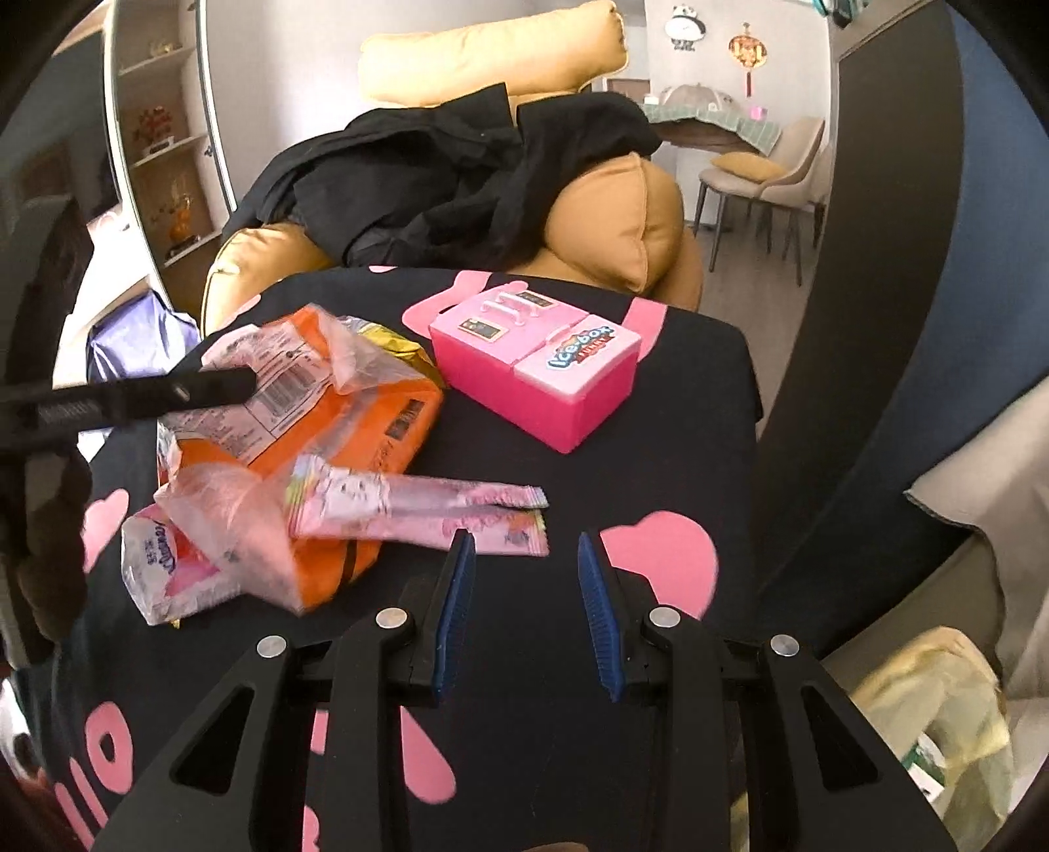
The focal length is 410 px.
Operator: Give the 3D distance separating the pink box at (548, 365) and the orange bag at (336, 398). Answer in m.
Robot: Somewhere around 0.115 m.
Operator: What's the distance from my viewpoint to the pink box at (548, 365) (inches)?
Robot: That's 8.1 in.
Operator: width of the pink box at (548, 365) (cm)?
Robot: That'd be about 8.0 cm.
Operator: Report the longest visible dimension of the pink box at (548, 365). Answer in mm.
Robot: About 118 mm, I think.
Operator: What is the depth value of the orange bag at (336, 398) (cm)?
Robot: 20.2 cm.
